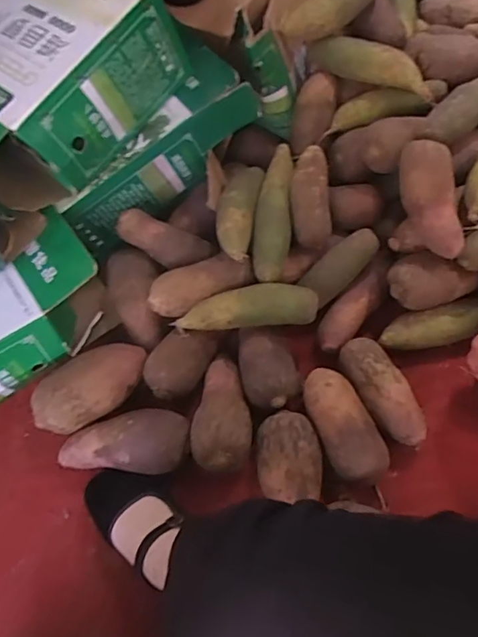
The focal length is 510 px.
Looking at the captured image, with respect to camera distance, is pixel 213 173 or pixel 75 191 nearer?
pixel 75 191

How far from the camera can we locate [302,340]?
2.558 ft

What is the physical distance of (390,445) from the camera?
69.1cm

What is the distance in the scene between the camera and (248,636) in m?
0.240

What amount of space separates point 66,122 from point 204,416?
412mm

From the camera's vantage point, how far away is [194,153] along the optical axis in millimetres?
782

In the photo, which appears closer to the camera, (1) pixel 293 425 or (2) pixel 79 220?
(1) pixel 293 425

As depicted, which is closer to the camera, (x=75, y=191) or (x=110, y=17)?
(x=110, y=17)

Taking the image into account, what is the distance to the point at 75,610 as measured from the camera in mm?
636

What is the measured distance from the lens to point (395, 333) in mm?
734

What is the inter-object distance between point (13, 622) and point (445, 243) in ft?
2.327

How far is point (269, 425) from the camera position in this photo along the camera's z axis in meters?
0.658

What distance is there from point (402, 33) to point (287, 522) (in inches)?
33.46

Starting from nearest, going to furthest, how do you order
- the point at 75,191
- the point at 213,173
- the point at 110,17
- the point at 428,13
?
the point at 110,17
the point at 75,191
the point at 213,173
the point at 428,13

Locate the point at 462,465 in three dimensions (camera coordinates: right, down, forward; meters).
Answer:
(0.298, 0.195, 0.679)

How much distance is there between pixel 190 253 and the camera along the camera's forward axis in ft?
2.562

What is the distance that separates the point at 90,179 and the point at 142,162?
79 millimetres

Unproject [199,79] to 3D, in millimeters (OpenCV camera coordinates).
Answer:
(-60, -365, 775)

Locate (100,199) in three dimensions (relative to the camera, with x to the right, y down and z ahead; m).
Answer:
(-0.203, -0.175, 0.752)

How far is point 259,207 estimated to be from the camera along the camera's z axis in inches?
30.51

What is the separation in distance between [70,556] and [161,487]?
0.148 m

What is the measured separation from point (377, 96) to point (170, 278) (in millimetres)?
431

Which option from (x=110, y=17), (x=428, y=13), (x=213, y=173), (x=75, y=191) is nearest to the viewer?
(x=110, y=17)
